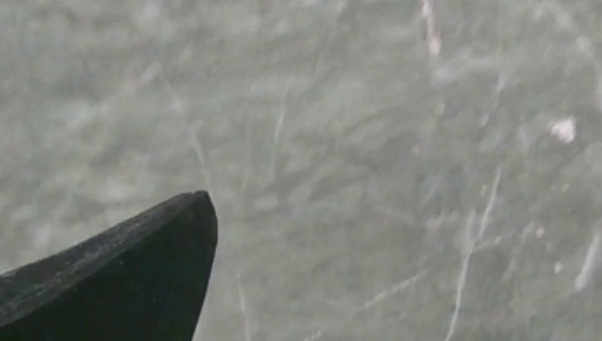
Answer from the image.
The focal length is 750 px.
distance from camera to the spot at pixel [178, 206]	14.2 cm
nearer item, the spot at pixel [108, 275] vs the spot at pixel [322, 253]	the spot at pixel [108, 275]
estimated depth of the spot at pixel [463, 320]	27.3 cm
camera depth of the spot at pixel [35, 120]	33.4 cm
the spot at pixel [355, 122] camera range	31.7 cm
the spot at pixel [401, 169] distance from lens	30.4 cm
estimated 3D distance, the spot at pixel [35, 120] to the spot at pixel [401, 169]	15.1 cm
